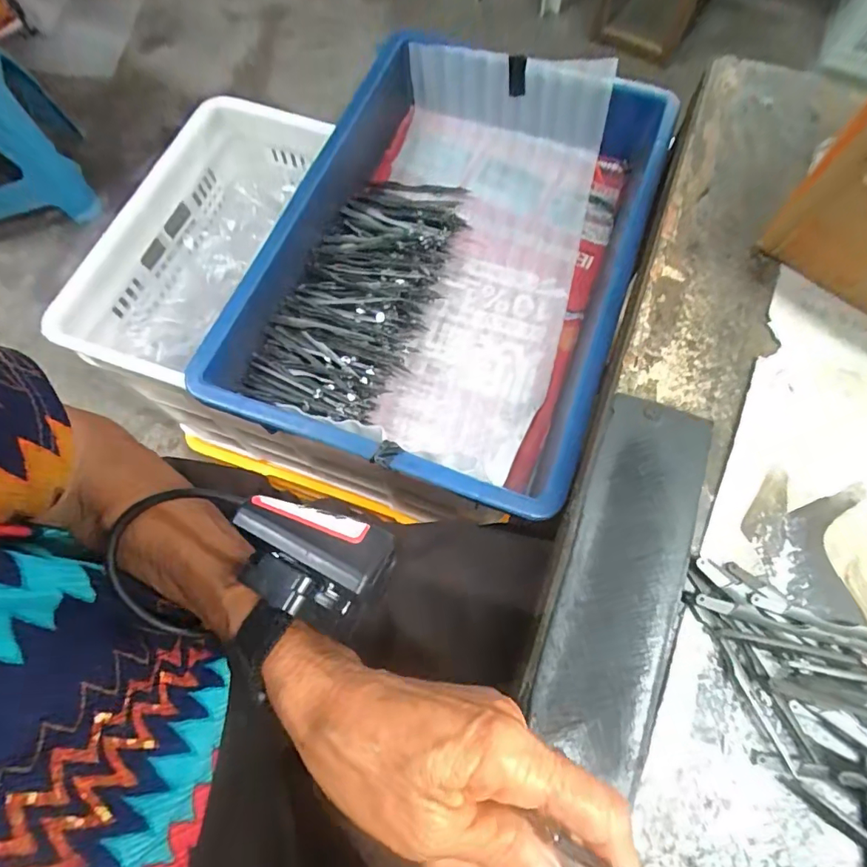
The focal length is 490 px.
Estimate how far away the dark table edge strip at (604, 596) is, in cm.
26.7
